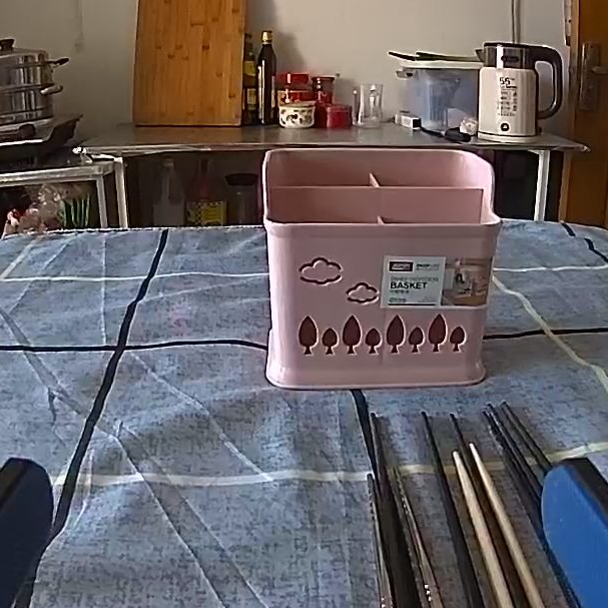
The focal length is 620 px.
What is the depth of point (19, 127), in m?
1.262
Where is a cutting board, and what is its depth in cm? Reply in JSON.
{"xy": [188, 17], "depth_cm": 156.6}
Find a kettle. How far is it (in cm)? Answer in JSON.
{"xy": [511, 116], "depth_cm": 132.6}
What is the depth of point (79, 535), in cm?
25.7
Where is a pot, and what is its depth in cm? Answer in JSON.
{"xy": [10, 85], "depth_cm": 131.6}
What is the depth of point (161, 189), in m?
1.620
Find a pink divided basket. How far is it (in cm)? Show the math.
Position in the image: (383, 243)
Opposite edges: (270, 269), (491, 265)
Size in pixels = √((491 - 270)² + (269 - 265)²) = 221 px
True size ≈ 13.6 cm
Distance from the camera = focal length · true size / size in pixels = 620 · 13.6 / 221 = 38.2 cm
